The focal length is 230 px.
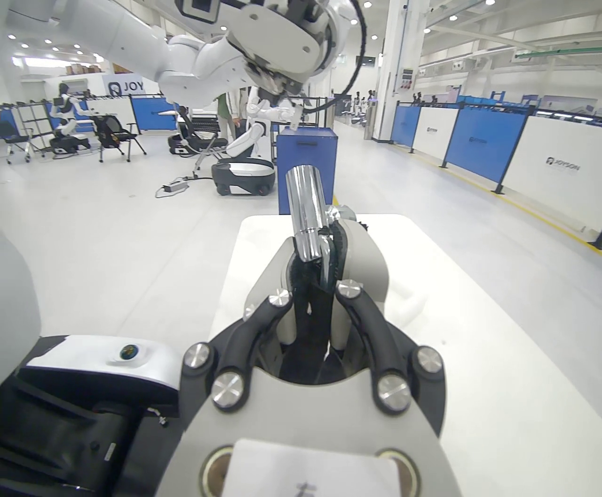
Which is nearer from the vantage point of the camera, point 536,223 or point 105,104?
point 536,223

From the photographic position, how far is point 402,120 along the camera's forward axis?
5376mm

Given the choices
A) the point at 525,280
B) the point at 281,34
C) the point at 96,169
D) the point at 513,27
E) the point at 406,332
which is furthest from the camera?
the point at 513,27

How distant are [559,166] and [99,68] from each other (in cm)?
859.4

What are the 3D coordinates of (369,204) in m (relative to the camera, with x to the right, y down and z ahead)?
(0.747, -0.425, 2.704)

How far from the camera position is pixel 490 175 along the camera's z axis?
3.39 meters

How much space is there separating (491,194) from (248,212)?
130.56 inches

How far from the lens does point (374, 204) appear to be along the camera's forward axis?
106.73 inches

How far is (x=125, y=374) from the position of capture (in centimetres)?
58.1

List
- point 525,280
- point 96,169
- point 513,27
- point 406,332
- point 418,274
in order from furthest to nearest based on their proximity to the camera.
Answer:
point 513,27
point 96,169
point 525,280
point 418,274
point 406,332

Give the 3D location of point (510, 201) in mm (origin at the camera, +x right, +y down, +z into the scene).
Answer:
(2659, -504, 2909)

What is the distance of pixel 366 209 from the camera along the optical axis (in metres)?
2.58

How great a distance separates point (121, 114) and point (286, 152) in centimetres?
527.2

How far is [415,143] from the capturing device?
5103 millimetres

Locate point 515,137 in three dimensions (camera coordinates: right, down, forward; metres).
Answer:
(2.817, -1.392, 2.946)

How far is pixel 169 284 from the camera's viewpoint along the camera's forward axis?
149.9cm

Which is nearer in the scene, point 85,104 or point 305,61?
point 305,61

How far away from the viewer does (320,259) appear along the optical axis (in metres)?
0.11

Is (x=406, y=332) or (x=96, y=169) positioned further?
(x=96, y=169)

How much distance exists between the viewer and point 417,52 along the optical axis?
4.62 m

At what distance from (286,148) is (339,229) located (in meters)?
1.56

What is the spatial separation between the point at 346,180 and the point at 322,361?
350.2cm

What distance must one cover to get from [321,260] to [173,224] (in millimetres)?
2479
